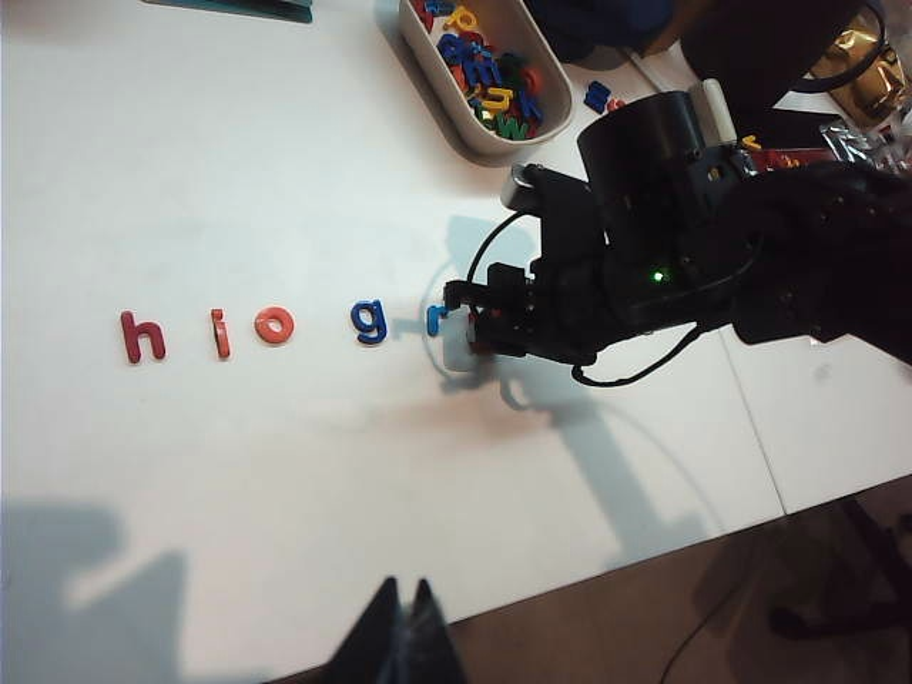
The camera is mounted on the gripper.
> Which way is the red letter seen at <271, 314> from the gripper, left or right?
left
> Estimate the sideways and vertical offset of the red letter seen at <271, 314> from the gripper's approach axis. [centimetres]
left by 12.5, down by 11.3
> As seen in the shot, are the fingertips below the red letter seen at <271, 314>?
yes
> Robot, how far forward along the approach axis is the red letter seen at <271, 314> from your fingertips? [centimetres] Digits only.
32.3
